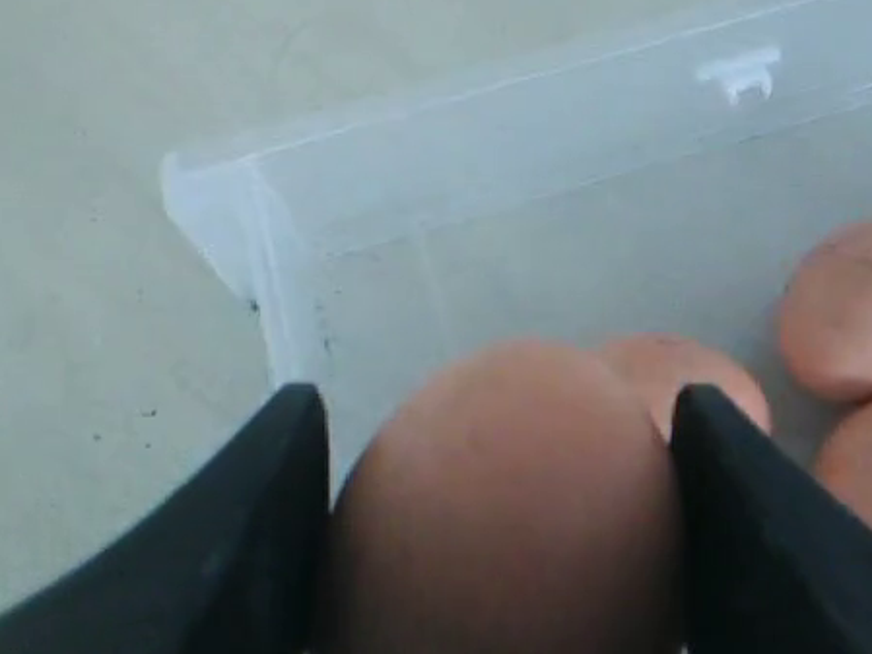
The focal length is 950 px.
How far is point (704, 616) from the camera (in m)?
0.103
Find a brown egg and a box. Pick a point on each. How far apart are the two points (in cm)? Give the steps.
Brown egg: at (505, 548), depth ≈ 9.2 cm
Box: at (639, 179), depth ≈ 32.9 cm
Gap in the image plane ≈ 6.1 cm
Depth gap = 32.9 - 9.2 = 23.7 cm
Distance = sqrt(gap in the image plane^2 + depth gap^2) = sqrt(6.1^2 + 23.7^2) = 24.5 cm
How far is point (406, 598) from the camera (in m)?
0.093
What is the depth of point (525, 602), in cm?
9.0
